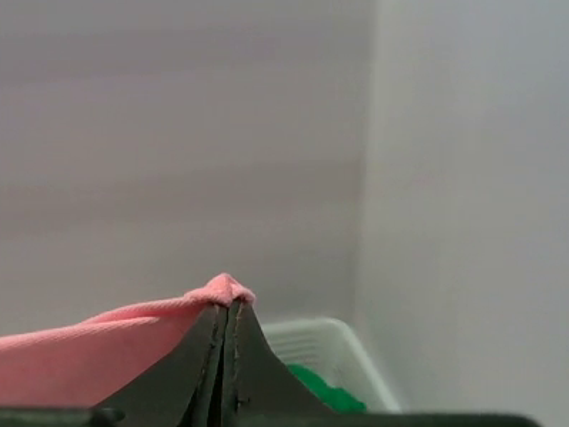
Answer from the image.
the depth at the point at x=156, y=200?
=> roughly 74.7 cm
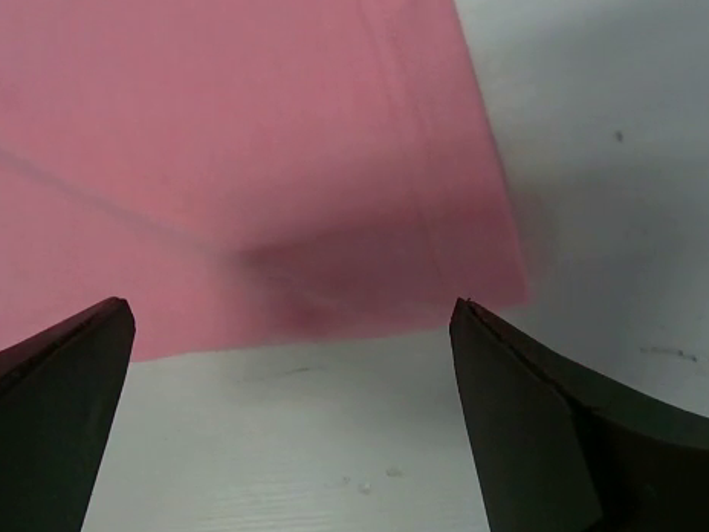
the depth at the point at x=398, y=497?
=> roughly 22.7 cm
